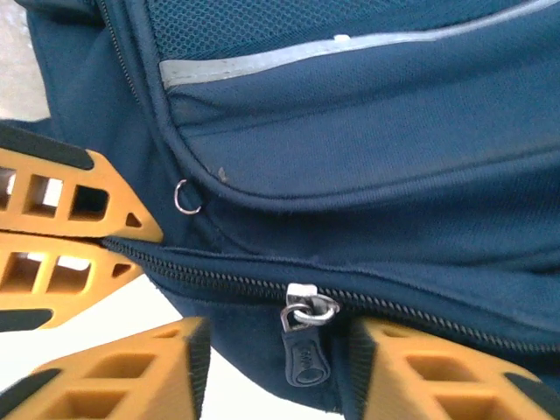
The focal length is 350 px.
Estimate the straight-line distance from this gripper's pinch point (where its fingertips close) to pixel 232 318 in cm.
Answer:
1.4

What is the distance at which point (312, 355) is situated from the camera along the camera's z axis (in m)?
0.085

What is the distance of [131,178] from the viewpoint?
0.431 feet

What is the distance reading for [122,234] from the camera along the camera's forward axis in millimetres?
105

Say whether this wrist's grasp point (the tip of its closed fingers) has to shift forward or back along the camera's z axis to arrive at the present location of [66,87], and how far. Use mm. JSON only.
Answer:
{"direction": "forward", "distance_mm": 52}

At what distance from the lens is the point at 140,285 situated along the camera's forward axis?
0.174 m

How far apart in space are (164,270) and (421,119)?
82 millimetres

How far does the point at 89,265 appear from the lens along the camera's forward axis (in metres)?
0.105

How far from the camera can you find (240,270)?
8.3 centimetres

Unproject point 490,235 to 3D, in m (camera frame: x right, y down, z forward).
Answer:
(0.058, 0.008, 0.093)

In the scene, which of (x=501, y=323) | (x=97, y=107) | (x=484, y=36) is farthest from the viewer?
(x=97, y=107)

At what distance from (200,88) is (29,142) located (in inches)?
1.95

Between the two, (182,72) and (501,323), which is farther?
(182,72)

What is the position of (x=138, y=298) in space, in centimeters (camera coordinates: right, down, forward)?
(-7.1, 4.6, 17.4)

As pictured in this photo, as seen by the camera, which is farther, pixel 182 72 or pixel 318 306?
pixel 182 72

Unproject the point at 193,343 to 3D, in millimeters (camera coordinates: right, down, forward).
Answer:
(-18, 30, 75)

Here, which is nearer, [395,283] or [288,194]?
[395,283]

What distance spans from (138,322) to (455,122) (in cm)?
16.4

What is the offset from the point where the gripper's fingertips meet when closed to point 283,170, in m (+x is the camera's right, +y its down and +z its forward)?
(0.001, -0.045, 0.011)

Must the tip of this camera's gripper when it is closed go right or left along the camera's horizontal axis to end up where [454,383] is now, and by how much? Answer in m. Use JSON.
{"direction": "right", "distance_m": 0.030}

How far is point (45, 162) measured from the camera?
8.8 cm

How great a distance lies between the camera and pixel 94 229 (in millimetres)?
98

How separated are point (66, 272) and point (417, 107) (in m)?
0.114

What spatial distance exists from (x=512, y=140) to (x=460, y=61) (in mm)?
29

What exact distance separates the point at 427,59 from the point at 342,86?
0.088 ft

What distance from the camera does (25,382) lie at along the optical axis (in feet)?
0.197

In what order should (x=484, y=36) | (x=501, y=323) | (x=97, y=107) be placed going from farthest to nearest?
(x=97, y=107), (x=484, y=36), (x=501, y=323)
